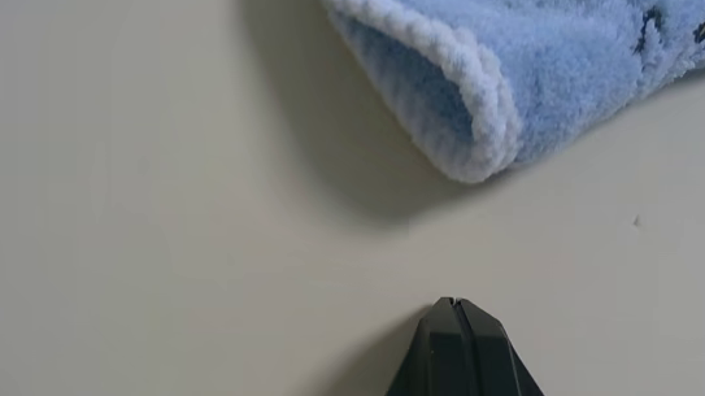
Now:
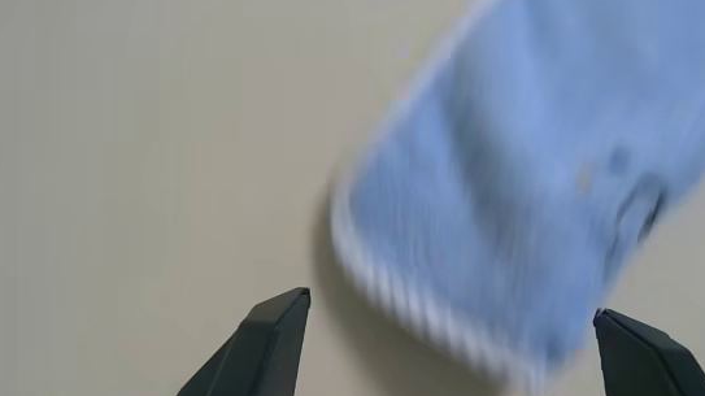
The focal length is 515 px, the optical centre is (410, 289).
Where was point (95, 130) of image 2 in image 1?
out of view
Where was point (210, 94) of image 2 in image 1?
out of view
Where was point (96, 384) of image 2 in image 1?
out of view
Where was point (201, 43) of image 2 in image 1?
out of view
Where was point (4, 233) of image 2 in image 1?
out of view
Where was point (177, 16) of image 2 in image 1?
out of view
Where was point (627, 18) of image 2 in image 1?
out of view
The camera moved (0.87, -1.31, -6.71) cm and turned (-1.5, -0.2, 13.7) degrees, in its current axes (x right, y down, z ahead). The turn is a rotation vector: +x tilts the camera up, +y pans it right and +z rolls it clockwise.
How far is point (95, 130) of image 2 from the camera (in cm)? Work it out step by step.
Match in image 1: out of view, so can't triangulate
Depth ≈ 19.3 cm
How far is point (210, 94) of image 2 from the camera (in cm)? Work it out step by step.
Match in image 1: out of view, so can't triangulate
Depth ≈ 20.1 cm
